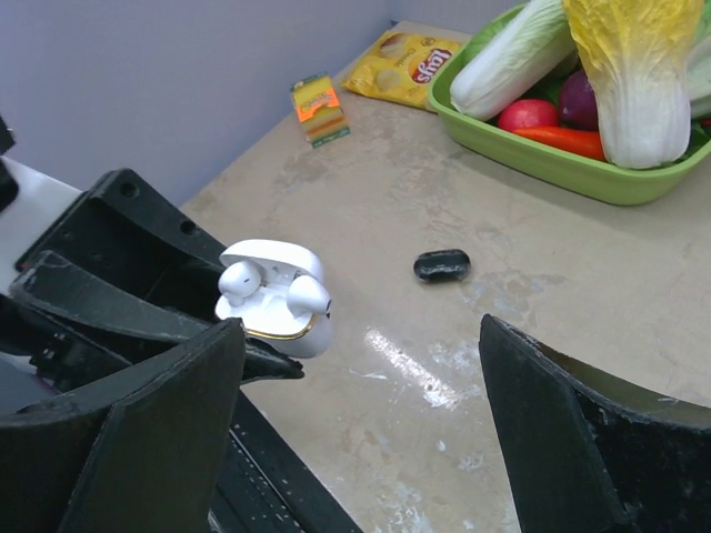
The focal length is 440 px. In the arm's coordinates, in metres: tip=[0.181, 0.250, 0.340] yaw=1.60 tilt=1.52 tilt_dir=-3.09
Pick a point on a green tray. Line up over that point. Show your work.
Green tray: pixel (611, 183)
Spot straight below the gripper: (462, 496)
Gap right in the picture ≈ 0.207 m
Gap up in the picture ≈ 0.291 m
Picture right, in the arm's axes = (cos(yaw), sin(yaw)) = (cos(1.60), sin(1.60)) = (-0.029, 1.000)
Picture up, in the arm's axes = (-sin(yaw), cos(yaw)) = (-1.000, -0.029)
Move = gap right · picture right + gap up · picture up = 0.207 · (-0.029, 1.000) + 0.291 · (-1.000, -0.029) = (-0.297, 0.199) m
New position = tip + move = (0.181, 0.250) + (-0.297, 0.199) = (-0.116, 0.449) m
Length of the move = √((-0.297)² + 0.199²) = 0.358 m
Lined up already (within 0.02 m)? 0.358 ≥ 0.02, so no
